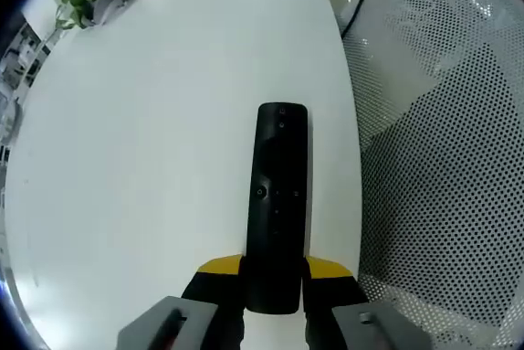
Hey, how wide's the black remote seen at <277, 220>? Tell me briefly.
Answer: For the black remote seen at <277, 220>, the width is 1.3 inches.
What's the z-distance of the black remote seen at <277, 220> from the camera? Tell me briefly.
Answer: The distance between the lens and the black remote seen at <277, 220> is 4.3 inches.
